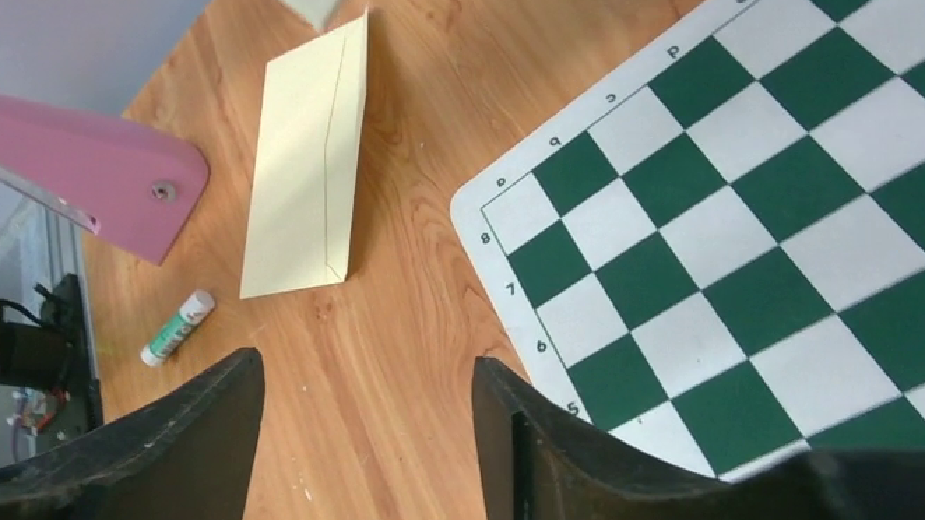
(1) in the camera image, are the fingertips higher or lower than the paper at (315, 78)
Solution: lower
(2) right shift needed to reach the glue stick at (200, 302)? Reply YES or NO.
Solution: NO
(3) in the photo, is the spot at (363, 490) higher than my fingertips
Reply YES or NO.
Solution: NO
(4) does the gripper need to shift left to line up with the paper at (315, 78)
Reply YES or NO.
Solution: YES
